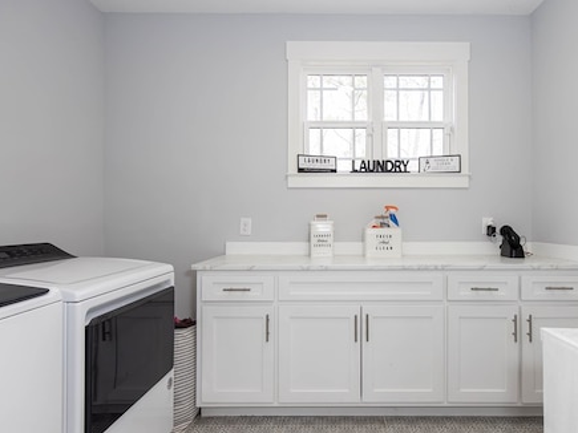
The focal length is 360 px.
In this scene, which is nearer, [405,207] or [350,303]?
[350,303]

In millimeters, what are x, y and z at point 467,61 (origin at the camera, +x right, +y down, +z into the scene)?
(1285, -1106, 2534)

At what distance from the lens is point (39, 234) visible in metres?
2.22

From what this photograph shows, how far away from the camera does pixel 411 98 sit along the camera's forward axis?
2680 millimetres

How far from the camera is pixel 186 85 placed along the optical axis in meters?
2.76

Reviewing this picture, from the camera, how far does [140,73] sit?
2.81m

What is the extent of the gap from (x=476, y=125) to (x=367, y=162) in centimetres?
82

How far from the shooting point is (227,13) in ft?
9.02

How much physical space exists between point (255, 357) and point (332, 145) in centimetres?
158

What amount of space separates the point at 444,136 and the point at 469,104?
10.6 inches

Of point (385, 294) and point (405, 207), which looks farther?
point (405, 207)

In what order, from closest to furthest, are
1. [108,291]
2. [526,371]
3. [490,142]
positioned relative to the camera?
[108,291] < [526,371] < [490,142]

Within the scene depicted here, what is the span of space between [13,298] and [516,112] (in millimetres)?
2918

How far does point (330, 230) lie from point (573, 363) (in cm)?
162

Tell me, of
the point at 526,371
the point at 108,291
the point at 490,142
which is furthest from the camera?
the point at 490,142

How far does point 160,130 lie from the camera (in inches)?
109

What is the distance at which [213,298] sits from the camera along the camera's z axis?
2106mm

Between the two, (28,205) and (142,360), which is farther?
(28,205)

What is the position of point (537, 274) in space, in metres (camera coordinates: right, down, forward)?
(1.40, 0.32, 1.87)

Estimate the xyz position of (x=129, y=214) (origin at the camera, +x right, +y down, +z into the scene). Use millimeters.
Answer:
(-1109, -4, 2758)

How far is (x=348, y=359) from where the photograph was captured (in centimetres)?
199

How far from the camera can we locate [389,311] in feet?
6.49

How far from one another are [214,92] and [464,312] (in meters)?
2.23
